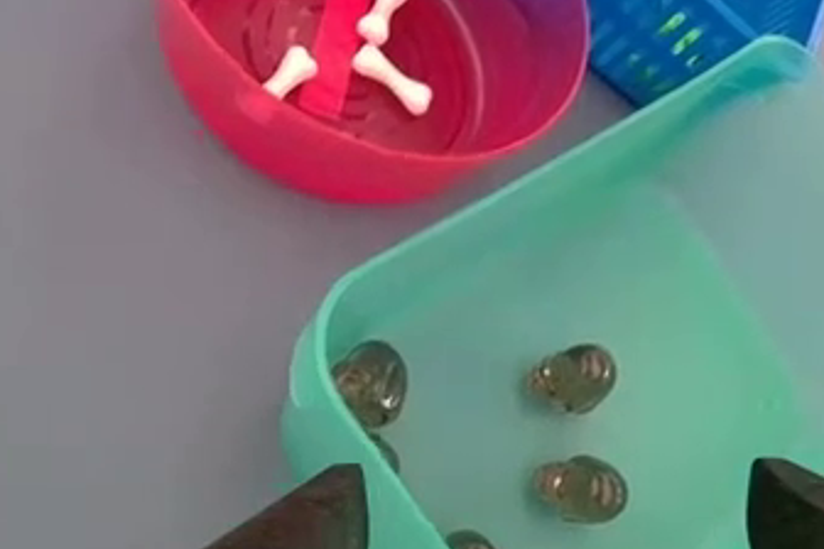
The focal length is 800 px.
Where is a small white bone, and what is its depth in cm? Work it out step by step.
Pixel: (371, 64)
Edge pixels: (357, 52), (427, 105)
Size in pixels = √((427 - 357)² + (105 - 52)²) = 88 px
Physical size ≈ 2.5 cm
Depth = focal length · physical size / size in pixels = 800 · 2.5 / 88 = 22.7 cm
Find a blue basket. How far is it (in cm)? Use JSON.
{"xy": [678, 18], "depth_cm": 24.3}
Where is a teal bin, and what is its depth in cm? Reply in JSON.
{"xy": [714, 243], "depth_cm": 28.2}
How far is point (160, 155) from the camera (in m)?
0.204
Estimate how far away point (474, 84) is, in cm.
24.8
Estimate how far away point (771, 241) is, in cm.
26.8
